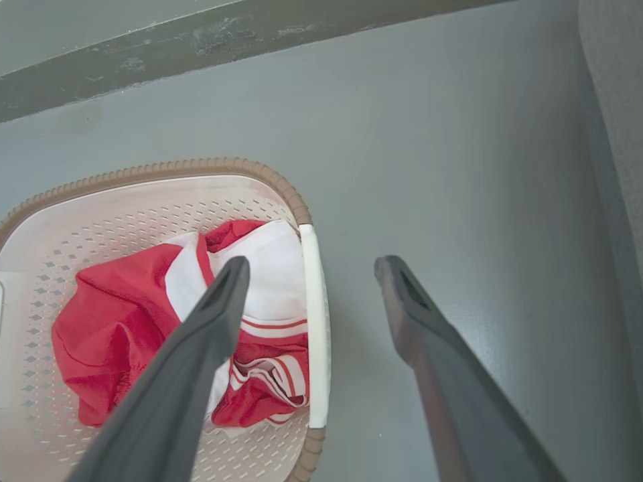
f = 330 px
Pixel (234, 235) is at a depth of 0.306 metres.
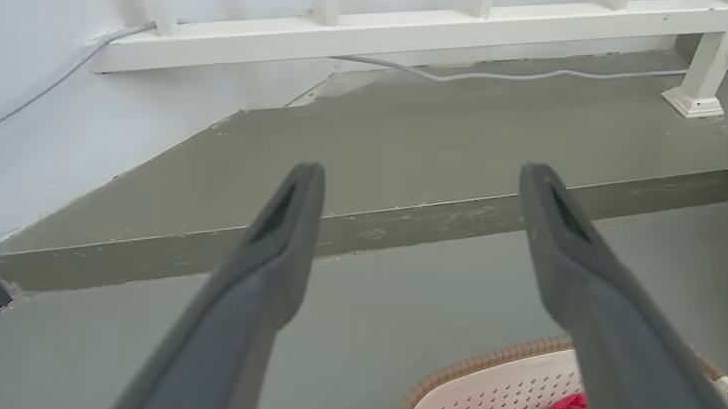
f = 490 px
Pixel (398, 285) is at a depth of 0.619 metres.
